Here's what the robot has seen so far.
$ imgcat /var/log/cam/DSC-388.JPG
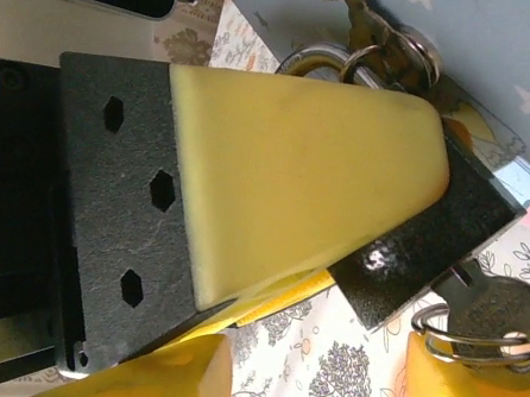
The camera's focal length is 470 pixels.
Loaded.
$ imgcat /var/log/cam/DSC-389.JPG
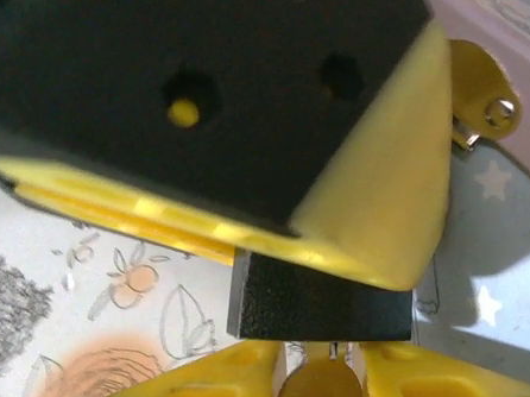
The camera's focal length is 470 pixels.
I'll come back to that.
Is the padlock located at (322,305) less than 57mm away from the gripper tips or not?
Yes.
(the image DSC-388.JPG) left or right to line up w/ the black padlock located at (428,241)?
Right.
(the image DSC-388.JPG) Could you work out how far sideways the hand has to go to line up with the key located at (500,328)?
26mm right.
